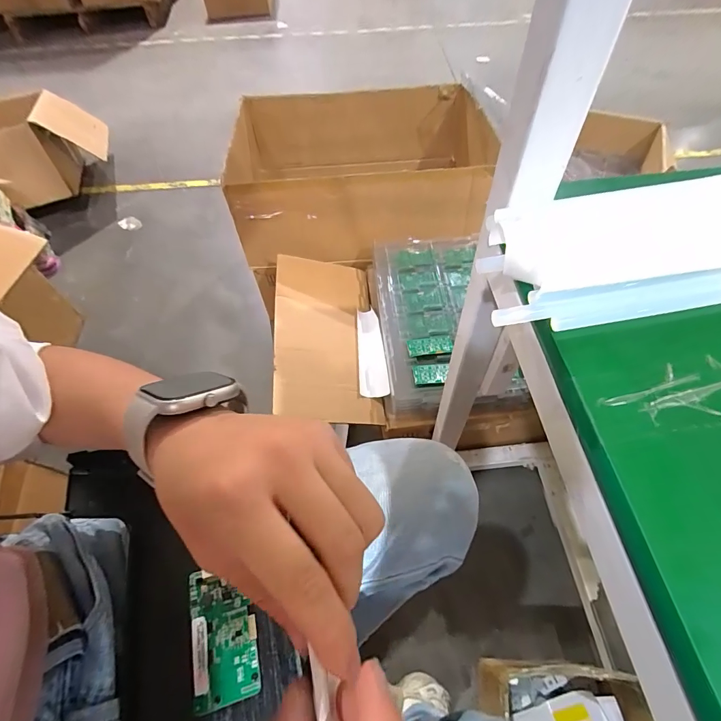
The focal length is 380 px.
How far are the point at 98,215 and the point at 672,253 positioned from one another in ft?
6.55

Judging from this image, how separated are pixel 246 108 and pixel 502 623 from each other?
151.6 cm

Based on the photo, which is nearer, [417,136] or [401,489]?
[401,489]

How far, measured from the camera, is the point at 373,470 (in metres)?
0.39

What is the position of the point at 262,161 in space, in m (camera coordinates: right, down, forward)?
(-0.347, -0.707, 1.355)

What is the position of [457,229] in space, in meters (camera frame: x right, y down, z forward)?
(0.246, -0.331, 0.959)

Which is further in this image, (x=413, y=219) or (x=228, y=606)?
(x=413, y=219)

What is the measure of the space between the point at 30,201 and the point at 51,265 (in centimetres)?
30.0

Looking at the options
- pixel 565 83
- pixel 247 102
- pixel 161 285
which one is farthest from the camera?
pixel 161 285

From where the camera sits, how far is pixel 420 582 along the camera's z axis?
40.6 centimetres

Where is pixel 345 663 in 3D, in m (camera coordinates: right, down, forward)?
(-0.005, 0.109, 0.140)

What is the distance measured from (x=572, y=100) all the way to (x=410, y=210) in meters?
0.74

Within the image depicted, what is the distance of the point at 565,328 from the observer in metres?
0.25

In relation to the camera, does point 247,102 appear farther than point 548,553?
Yes

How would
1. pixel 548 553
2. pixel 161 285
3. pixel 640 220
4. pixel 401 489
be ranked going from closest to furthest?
1. pixel 640 220
2. pixel 401 489
3. pixel 548 553
4. pixel 161 285

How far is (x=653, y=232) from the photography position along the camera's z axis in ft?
0.99

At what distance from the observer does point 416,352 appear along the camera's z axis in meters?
0.80

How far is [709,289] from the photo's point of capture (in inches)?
9.82

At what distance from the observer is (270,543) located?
5.37 inches

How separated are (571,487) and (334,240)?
2.967 feet

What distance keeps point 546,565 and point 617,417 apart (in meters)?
0.81

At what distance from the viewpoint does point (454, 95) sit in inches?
44.99

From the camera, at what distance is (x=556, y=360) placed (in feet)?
0.80
